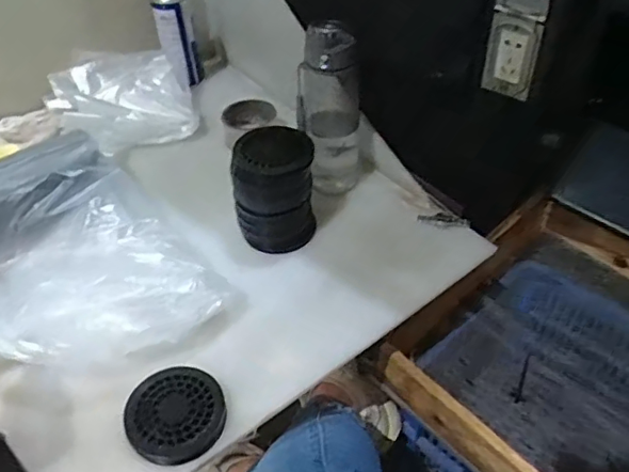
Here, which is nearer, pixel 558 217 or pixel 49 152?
pixel 49 152

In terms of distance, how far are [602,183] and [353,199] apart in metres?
0.418

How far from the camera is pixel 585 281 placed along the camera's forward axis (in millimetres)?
915

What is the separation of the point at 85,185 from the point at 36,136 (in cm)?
24.6

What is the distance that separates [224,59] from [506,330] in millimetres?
695

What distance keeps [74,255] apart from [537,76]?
660 mm

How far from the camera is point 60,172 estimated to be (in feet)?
2.457

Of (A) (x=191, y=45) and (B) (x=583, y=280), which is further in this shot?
(A) (x=191, y=45)

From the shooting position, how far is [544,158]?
953 mm

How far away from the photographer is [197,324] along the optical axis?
2.163 feet

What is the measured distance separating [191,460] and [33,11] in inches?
30.09

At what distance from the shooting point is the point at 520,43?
769 mm

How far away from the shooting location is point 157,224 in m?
0.732

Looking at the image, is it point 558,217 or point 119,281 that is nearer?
point 119,281

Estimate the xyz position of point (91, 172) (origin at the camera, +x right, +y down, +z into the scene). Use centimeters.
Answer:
(-28.6, -8.1, 76.4)

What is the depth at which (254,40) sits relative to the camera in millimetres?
1013

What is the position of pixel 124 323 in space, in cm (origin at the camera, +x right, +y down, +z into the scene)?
(-20.8, 9.5, 65.1)

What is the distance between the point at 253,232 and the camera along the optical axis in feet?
2.530

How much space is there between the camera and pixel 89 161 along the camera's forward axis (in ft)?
2.534

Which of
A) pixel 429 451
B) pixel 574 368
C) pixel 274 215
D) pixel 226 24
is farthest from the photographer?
pixel 226 24

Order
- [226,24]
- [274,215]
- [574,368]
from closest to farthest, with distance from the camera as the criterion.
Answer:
1. [274,215]
2. [574,368]
3. [226,24]

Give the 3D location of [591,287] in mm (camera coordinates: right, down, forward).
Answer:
(420, 79, 906)

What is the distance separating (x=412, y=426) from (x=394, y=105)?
0.488 meters
